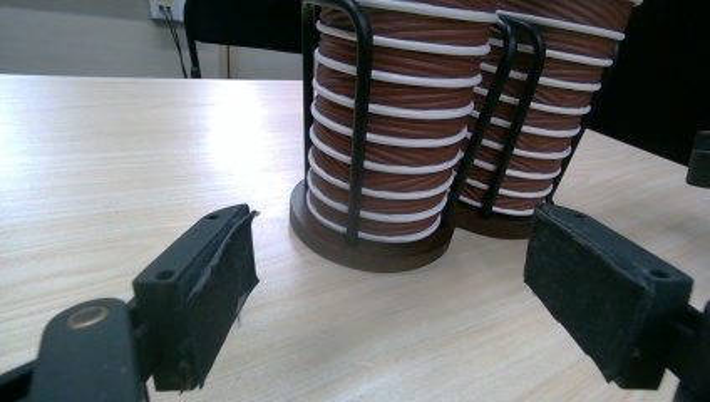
### depth from camera for the spot at pixel x=236, y=275
(in mm) No need to be exact.
about 88 millimeters

### depth from camera for the spot at pixel x=208, y=344
(in mm) No need to be exact.
about 74 millimeters

### depth from camera for the spot at pixel x=66, y=211
(in mm) No need to be exact.
about 207 millimeters

### depth from camera for the spot at pixel x=466, y=72
(in mm) No need to be exact.
about 168 millimeters

